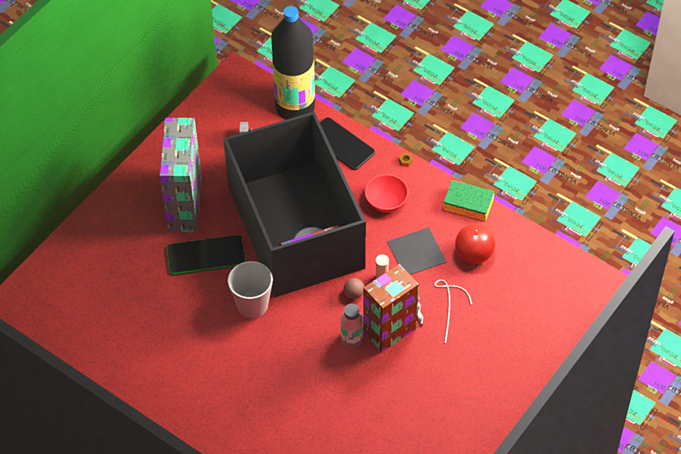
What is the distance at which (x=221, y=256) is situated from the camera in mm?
3684

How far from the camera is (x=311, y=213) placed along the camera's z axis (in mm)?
3751

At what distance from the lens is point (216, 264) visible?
3.672m

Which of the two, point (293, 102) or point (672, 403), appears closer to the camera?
point (293, 102)

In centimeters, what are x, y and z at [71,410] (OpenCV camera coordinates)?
(-50.4, 34.3, 332.2)

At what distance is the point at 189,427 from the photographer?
346.5 cm

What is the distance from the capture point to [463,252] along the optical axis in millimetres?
3634

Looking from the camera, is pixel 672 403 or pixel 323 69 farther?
pixel 323 69

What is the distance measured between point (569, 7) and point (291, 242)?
185.0cm

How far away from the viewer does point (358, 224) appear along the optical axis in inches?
139.05

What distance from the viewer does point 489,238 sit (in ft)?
11.922

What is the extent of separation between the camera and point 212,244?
3.701 m

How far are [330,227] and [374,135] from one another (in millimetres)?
327

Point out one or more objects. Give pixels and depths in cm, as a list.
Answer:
- phone (205, 255): 368.6 cm
- ball (353, 288): 359.9 cm

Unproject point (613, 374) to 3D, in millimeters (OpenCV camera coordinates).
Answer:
(569, 308, 3693)

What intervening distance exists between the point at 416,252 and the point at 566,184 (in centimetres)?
112.0

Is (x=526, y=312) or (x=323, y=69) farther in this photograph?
(x=323, y=69)

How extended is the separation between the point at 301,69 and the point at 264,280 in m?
0.477
